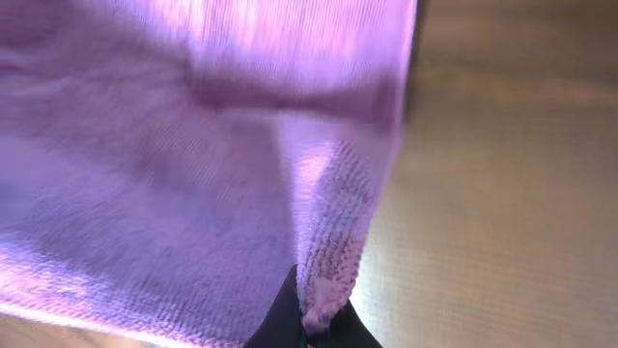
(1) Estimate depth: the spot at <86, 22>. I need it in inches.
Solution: approx. 8.4 inches
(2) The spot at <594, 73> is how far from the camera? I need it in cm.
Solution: approx. 15.5 centimeters
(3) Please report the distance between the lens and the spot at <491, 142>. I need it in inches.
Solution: approx. 6.8 inches
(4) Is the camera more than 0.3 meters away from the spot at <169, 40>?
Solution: no
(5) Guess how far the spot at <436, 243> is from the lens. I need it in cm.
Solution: approx. 18.7 centimeters
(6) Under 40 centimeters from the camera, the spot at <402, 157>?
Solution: yes
